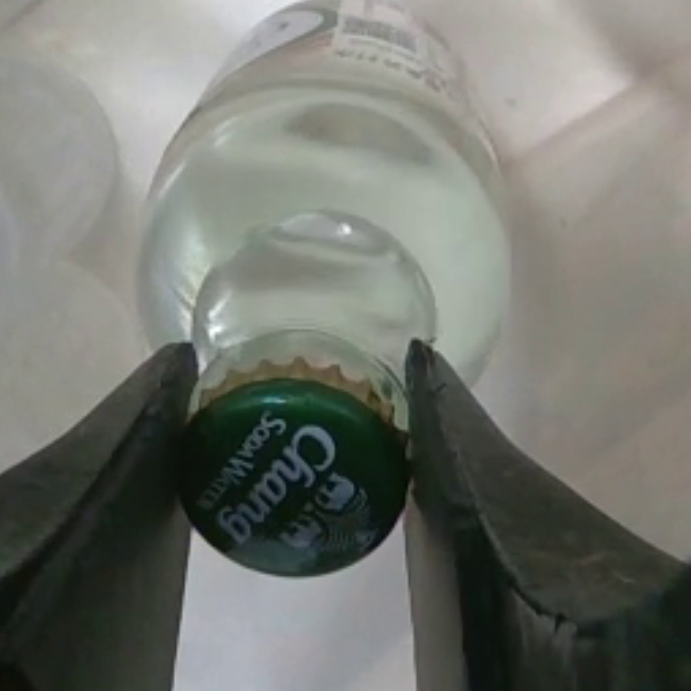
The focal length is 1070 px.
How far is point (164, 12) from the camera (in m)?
0.32
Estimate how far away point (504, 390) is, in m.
0.25
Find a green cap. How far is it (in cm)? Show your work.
Location: (295, 474)
Endpoints: (180, 477), (409, 477)
Size in the image = 409 - 180 = 229 px
True size: about 2.0 cm
Distance = focal length * true size / size in the image = 1070 * 2.0 / 229 = 9.3 cm
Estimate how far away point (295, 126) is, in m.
0.17
